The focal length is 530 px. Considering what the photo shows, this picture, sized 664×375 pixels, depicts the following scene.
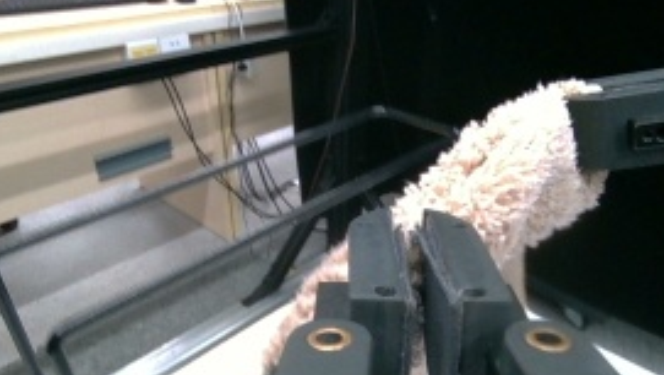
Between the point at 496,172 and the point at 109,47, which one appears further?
the point at 109,47

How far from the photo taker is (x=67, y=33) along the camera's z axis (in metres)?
1.22

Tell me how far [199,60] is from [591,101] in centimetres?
104.7

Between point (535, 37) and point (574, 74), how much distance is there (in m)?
0.12

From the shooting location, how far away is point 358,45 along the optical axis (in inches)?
53.99

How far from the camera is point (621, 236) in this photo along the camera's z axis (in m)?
1.25

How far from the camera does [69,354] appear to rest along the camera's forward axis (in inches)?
51.82

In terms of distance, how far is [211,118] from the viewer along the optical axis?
63.02 inches

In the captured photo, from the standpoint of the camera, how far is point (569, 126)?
16.3cm

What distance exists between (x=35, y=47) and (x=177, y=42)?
343 mm

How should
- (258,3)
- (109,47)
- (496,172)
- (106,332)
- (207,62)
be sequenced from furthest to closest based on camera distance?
(258,3)
(106,332)
(109,47)
(207,62)
(496,172)

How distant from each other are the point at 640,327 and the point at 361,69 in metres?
0.97

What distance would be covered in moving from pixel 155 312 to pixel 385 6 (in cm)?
102.1

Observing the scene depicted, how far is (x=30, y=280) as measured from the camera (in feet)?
5.21

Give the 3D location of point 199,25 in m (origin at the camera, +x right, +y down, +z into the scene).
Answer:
(-0.344, -0.420, 1.436)

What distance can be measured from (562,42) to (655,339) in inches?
31.24

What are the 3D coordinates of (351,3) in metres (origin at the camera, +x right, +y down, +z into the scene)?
(0.049, -0.440, 1.313)

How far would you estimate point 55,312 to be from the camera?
1462 millimetres

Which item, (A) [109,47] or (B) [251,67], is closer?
(A) [109,47]

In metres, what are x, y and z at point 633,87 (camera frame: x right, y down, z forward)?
(0.094, -0.031, 0.164)

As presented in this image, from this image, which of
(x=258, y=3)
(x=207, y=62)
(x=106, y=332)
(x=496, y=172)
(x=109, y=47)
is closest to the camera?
(x=496, y=172)

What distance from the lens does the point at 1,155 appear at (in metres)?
1.23

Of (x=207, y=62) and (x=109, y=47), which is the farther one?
(x=109, y=47)
